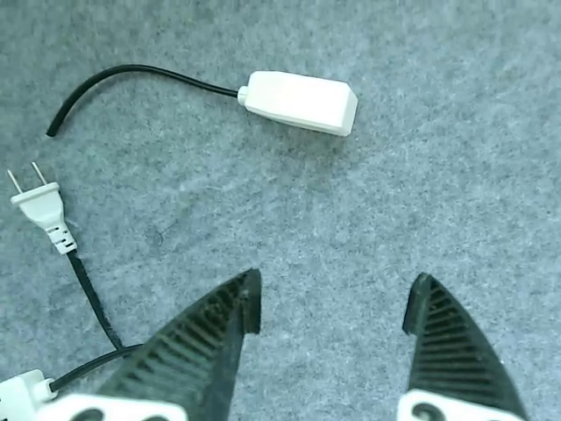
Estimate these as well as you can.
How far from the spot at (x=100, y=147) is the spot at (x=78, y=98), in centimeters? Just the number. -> 3.1
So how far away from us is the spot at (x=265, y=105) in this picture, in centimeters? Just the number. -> 18.5
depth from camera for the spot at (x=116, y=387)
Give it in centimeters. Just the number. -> 8.1
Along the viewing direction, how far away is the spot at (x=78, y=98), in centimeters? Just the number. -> 22.7
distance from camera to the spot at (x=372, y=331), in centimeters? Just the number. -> 21.3
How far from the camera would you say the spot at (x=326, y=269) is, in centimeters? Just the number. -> 21.4
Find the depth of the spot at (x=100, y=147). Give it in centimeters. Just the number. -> 22.6
